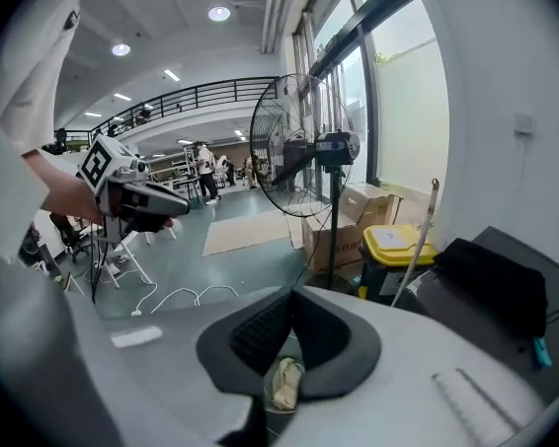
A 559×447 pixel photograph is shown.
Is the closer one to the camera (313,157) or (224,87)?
(313,157)

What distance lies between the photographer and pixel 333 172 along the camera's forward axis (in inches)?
26.10

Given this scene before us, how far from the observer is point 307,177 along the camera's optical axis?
0.705 m

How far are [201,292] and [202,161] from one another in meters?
3.044

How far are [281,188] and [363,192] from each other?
0.823 metres

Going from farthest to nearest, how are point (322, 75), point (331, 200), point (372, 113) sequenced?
point (322, 75) > point (372, 113) > point (331, 200)

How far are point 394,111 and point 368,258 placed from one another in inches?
49.62

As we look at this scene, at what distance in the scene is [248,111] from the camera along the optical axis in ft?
11.520

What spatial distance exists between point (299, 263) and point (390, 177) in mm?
1238

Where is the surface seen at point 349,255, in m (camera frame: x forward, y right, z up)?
(1.245, 0.617, -0.290)

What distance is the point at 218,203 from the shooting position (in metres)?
3.542

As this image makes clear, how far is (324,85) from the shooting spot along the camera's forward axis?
1.846 ft

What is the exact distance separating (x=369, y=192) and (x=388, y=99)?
90.9 centimetres

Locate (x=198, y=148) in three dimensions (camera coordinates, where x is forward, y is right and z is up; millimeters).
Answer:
(3132, -1978, 1755)

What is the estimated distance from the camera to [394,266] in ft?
2.113

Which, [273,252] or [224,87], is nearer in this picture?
[273,252]

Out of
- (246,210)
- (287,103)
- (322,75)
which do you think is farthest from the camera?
(246,210)

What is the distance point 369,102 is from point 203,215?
129.11 inches

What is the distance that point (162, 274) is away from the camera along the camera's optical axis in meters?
1.493

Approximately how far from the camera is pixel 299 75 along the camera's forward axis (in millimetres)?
479

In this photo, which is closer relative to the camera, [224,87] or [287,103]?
[287,103]

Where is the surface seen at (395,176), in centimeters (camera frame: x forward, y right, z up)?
(108.5, 104.5, 42.0)

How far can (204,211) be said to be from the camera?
317.5 centimetres
